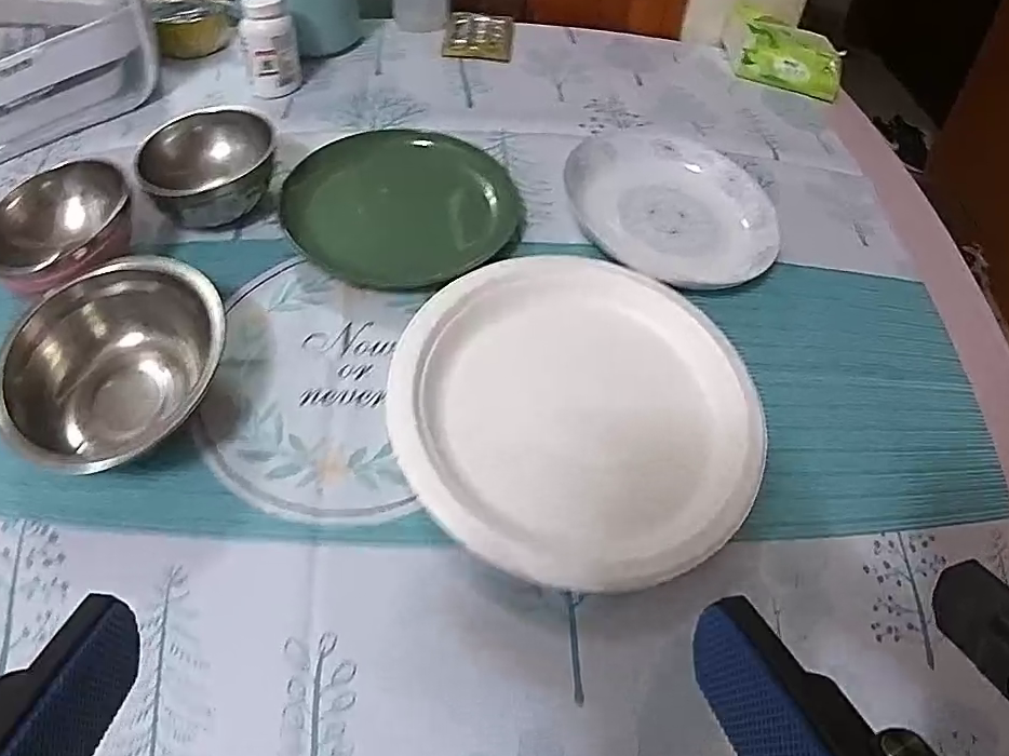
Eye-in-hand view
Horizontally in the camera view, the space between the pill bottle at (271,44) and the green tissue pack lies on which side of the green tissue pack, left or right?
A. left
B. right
A. left
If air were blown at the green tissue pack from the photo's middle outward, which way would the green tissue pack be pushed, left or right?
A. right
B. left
A. right
